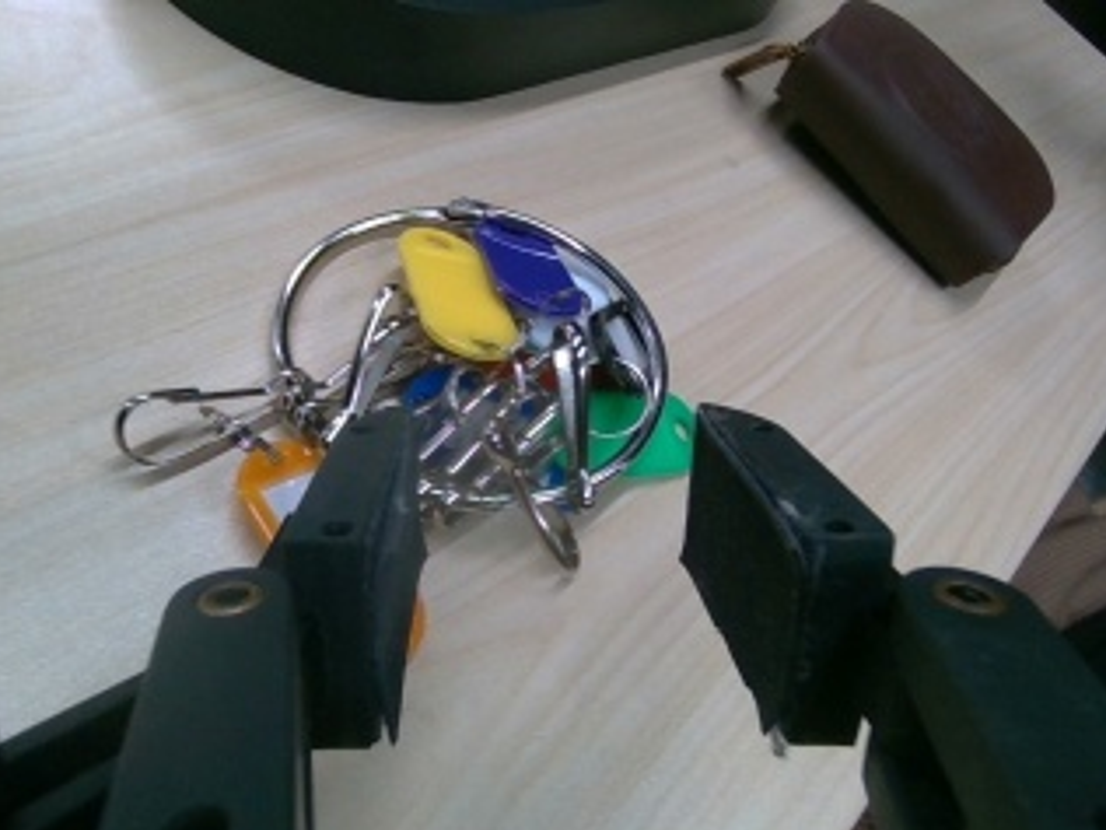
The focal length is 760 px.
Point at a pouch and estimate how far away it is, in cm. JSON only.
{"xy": [932, 152], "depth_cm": 25.1}
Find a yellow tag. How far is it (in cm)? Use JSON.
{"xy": [463, 316], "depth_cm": 15.7}
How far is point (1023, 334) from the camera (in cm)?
27.5
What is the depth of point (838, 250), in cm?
25.8
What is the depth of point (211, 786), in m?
0.050
